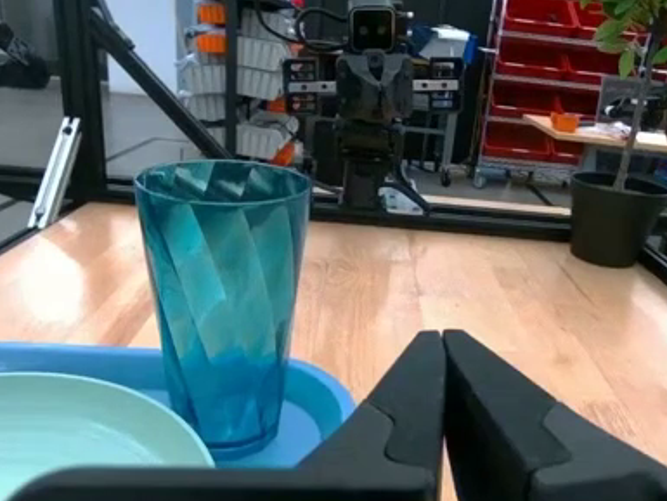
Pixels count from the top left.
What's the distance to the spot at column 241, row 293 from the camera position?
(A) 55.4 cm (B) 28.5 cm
B
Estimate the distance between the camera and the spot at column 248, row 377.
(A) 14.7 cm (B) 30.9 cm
B
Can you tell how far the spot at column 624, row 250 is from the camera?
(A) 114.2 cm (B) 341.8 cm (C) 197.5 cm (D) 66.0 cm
D
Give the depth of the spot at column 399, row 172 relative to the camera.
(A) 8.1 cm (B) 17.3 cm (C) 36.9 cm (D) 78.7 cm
D
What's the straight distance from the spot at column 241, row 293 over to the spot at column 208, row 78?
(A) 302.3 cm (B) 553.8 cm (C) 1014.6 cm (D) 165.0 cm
A
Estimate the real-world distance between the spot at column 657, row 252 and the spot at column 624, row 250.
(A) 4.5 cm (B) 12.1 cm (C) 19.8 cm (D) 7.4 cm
A
